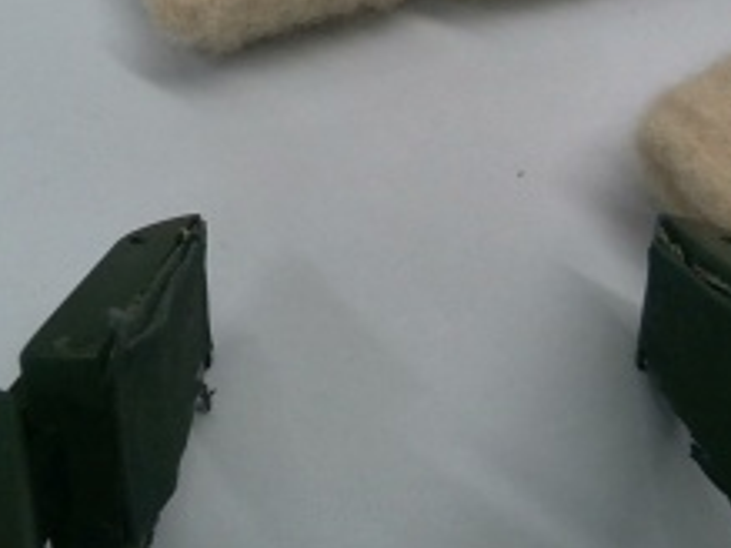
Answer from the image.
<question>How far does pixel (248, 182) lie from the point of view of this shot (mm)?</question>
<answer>About 121 mm.</answer>
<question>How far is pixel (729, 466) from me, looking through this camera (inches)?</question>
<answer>Depth: 3.0 in.</answer>
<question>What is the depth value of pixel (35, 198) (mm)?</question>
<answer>It's 120 mm away.</answer>
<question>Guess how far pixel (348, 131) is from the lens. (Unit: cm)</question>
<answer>12.5 cm.</answer>
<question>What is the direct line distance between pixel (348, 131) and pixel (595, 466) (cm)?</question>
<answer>Roughly 6.6 cm in a straight line.</answer>
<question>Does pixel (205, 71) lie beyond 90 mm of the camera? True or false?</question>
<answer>true</answer>
